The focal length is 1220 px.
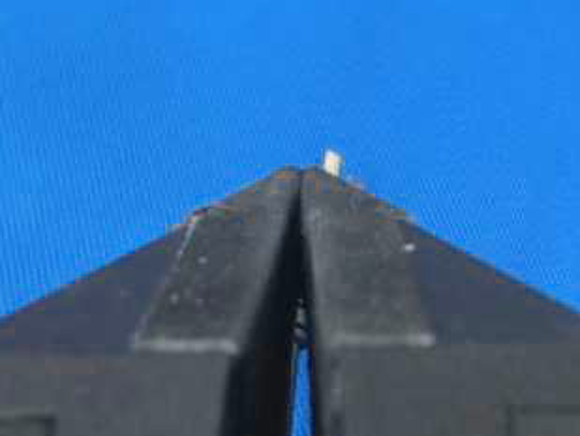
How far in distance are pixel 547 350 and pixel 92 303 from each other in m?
0.04

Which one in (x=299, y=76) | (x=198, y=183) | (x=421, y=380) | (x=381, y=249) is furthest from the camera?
(x=299, y=76)

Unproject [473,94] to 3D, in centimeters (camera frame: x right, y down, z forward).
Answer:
(4.6, -3.1, 30.6)

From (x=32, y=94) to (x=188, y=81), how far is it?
3.7 centimetres

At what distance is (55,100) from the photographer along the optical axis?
27.6 centimetres

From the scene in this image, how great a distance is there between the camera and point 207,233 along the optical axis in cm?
12.4

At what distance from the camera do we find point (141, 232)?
0.856 feet

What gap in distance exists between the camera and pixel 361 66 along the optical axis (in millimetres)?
303

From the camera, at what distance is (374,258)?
117 millimetres

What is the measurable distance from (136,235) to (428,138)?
0.08 m

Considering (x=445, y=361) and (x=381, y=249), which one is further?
(x=381, y=249)

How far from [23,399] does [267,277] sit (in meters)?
0.03

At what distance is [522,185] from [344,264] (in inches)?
7.20

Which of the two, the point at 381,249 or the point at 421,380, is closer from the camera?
the point at 421,380

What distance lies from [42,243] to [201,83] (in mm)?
59

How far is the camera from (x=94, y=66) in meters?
0.28

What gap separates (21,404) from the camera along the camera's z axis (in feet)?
0.28

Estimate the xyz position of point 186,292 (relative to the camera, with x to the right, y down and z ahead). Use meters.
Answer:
(-0.009, 0.006, 0.107)

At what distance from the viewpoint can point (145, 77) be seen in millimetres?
286

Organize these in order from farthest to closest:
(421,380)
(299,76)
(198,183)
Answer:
(299,76), (198,183), (421,380)

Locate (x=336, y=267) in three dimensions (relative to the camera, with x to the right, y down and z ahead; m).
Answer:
(0.004, 0.005, 0.117)

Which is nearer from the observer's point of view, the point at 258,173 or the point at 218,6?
the point at 258,173

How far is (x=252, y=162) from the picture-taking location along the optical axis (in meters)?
0.28
